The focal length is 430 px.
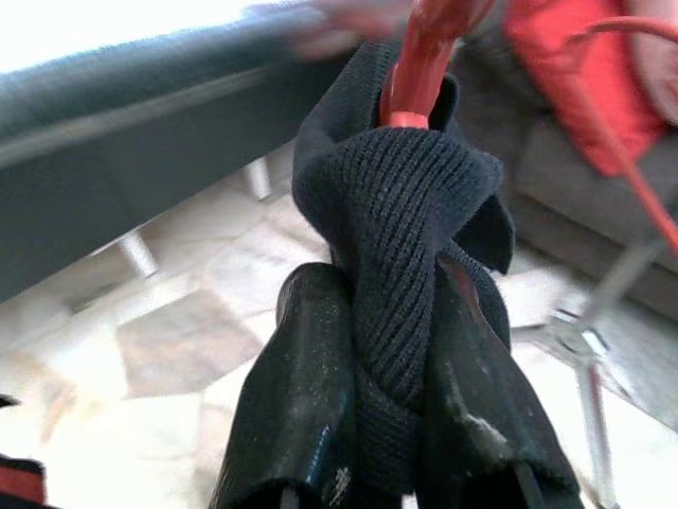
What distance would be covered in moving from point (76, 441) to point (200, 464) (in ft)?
0.827

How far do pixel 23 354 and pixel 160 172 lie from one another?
1.661 feet

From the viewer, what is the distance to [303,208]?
8.4 cm

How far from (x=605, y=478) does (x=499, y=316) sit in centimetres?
72.9

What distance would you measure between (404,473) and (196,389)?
889mm

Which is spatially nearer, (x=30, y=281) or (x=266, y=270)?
(x=30, y=281)

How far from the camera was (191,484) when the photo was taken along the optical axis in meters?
0.756

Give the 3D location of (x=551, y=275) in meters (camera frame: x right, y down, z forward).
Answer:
(0.504, 0.050, 1.028)

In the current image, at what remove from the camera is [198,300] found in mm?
992

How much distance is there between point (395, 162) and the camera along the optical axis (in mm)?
67

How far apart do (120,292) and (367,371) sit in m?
1.101

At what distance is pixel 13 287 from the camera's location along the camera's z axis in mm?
789

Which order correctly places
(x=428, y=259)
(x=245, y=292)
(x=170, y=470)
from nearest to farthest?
(x=428, y=259) → (x=170, y=470) → (x=245, y=292)

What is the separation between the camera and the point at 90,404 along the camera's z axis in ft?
2.778

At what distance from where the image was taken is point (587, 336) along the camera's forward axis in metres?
0.539

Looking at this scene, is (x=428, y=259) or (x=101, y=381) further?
(x=101, y=381)

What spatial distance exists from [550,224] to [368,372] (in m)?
0.927

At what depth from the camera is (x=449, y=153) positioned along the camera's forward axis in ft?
0.224

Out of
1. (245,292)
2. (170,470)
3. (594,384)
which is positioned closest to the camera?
(594,384)

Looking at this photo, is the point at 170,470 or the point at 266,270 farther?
the point at 266,270

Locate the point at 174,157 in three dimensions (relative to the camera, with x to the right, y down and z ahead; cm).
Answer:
(-34.1, -19.6, 85.2)

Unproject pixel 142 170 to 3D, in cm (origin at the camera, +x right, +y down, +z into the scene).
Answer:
(-39.4, -16.5, 82.8)

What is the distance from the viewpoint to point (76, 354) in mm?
913
